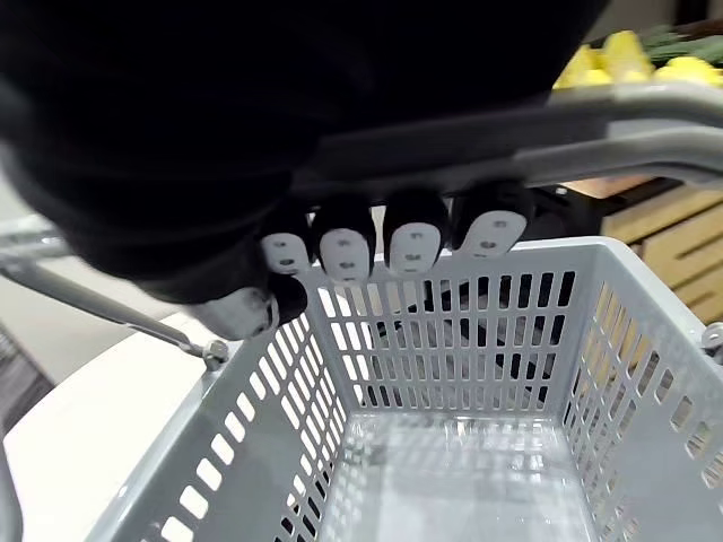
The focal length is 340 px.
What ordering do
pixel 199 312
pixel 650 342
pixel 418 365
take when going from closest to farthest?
1. pixel 199 312
2. pixel 650 342
3. pixel 418 365

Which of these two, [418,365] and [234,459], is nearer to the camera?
[234,459]

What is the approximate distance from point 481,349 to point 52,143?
324mm

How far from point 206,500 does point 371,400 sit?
23.5cm

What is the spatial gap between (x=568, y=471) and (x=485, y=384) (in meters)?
0.09

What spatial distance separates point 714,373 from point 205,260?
0.560ft

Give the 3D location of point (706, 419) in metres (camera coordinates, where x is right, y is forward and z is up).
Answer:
(0.130, 0.123, -0.050)

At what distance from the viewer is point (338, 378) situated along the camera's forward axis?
1.195 feet

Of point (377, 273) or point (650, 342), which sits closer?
point (650, 342)

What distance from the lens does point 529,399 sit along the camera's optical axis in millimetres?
332

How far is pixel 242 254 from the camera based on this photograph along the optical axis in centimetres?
7.3

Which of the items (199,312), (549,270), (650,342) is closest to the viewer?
(199,312)

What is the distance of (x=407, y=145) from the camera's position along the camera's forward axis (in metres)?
0.07

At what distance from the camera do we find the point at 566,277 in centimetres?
26.7

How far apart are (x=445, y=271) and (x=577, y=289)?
3.84 inches

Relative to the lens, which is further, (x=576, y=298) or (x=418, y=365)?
(x=418, y=365)

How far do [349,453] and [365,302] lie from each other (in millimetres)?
154

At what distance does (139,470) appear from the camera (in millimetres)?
131

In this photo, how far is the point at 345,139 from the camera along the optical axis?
0.214 feet

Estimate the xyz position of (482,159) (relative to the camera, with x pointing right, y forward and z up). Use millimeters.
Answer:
(25, 66, 24)

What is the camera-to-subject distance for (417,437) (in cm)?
34.0

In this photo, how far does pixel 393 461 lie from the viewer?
326mm

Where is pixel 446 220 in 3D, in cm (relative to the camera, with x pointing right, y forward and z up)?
(2.1, 7.6, 1.4)
